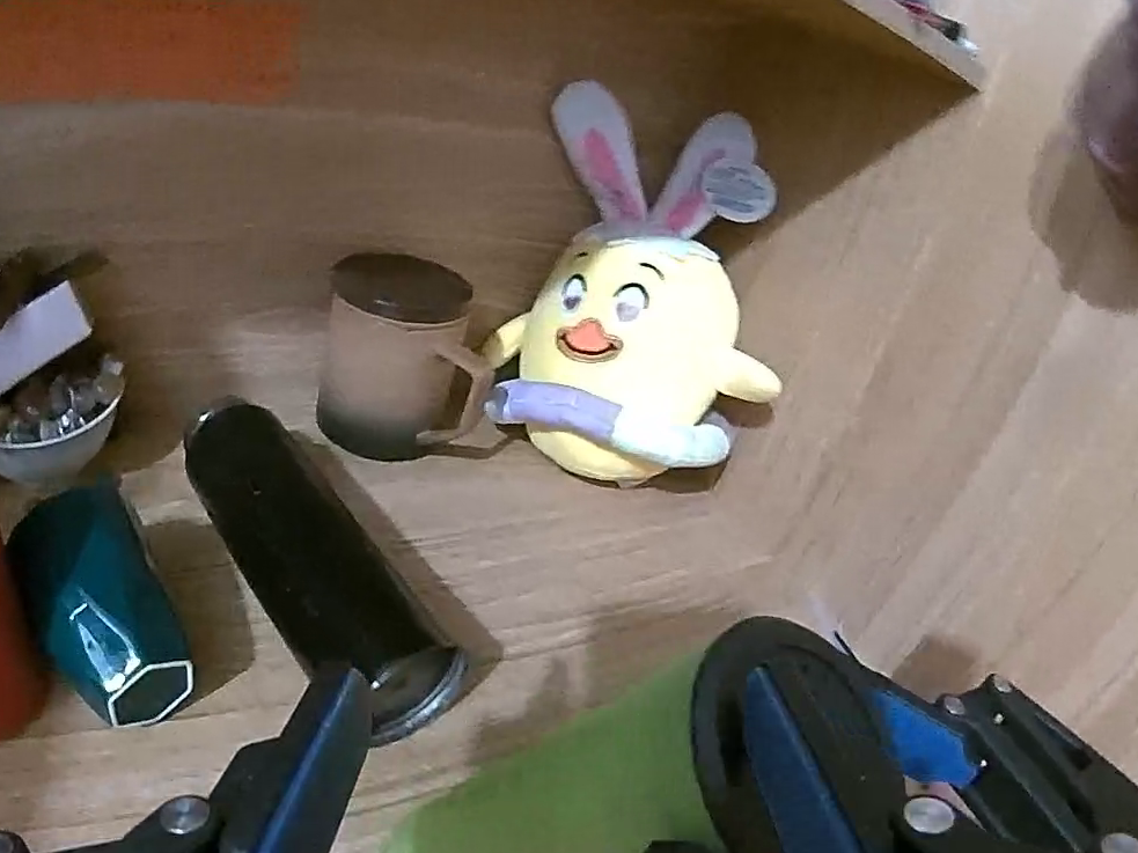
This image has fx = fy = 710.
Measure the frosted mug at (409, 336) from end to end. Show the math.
Actual size: about 13.3 cm
Opposite edges: (396, 460), (418, 260)
Size in pixels = sqrt((418 - 396)^2 + (460 - 260)^2) = 201 px
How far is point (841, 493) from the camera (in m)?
0.451
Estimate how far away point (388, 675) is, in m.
0.265
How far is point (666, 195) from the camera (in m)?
0.477
